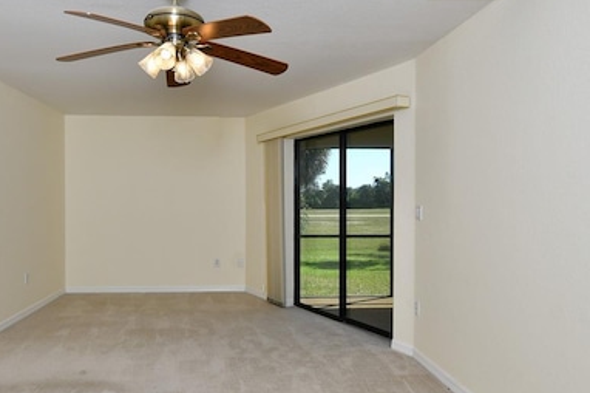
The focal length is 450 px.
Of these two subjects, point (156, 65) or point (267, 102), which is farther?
point (267, 102)

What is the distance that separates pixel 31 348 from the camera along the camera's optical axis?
12.3 ft

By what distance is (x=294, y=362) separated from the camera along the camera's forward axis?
3679mm

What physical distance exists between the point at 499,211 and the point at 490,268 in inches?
14.3

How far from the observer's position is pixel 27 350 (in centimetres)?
371

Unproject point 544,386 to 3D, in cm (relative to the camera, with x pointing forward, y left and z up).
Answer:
(241, -125, -96)

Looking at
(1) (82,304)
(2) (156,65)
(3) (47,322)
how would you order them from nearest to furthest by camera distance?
(2) (156,65), (3) (47,322), (1) (82,304)

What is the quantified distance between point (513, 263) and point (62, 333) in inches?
158

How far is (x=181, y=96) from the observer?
16.5ft

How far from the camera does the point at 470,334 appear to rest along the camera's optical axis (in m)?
3.11

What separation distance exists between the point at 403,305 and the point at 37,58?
376 cm

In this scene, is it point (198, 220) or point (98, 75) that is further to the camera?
point (198, 220)

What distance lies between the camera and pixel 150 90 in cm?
472

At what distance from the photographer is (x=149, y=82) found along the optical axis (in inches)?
173

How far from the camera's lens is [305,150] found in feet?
18.7

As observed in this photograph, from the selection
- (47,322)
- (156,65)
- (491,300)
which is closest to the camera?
(156,65)

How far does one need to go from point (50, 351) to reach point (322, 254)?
10.1ft

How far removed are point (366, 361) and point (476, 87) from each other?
2.26 meters

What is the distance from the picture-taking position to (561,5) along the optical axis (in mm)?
2357

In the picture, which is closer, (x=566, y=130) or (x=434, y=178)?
(x=566, y=130)

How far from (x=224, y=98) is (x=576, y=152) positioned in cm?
374

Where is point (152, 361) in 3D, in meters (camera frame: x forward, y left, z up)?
(3.57, 1.19, -1.37)

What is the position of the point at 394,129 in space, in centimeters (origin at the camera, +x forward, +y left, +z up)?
(425, -87, 60)
